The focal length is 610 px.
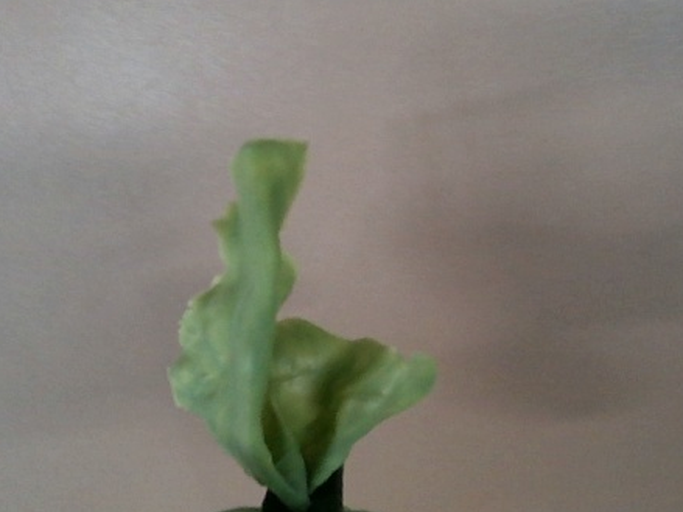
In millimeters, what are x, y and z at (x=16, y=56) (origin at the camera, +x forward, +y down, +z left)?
(256, -84, 137)

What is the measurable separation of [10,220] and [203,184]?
9.6 centimetres

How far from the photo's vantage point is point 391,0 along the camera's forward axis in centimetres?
23.4

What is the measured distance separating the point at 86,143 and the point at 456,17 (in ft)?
0.54

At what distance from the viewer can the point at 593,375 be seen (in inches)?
10.70

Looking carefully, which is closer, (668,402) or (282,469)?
(282,469)

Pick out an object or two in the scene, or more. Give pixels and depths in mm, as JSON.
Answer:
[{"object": "lettuce", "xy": [280, 394], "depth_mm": 129}]

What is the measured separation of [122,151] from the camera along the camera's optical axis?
0.26m

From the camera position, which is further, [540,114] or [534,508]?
[534,508]

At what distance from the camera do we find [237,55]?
0.25m

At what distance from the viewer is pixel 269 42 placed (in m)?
0.24

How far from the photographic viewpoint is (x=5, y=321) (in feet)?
0.98

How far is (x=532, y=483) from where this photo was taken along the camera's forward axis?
0.29 meters

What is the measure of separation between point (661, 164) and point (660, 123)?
1.6 centimetres

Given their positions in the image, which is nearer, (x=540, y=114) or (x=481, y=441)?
(x=540, y=114)

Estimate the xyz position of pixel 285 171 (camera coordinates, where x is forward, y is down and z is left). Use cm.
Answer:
(12.4, -1.7, 1.1)

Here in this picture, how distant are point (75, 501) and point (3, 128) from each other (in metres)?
0.20

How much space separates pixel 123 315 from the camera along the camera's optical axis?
0.29 metres
